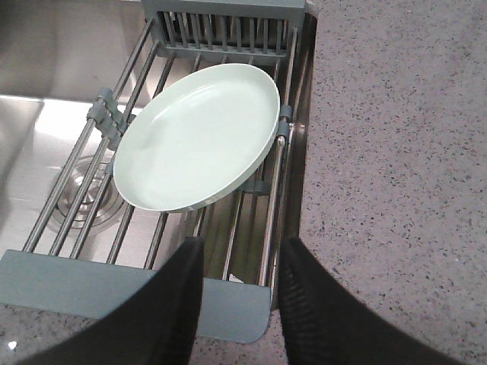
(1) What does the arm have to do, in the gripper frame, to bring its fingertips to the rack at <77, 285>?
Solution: left: 10.7 centimetres, down: 9.0 centimetres and forward: 10.3 centimetres
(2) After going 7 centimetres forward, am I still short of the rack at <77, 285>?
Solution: yes
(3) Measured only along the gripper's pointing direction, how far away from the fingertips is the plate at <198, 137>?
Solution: 26.7 centimetres
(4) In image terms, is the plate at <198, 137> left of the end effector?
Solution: yes
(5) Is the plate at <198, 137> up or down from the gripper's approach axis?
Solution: down
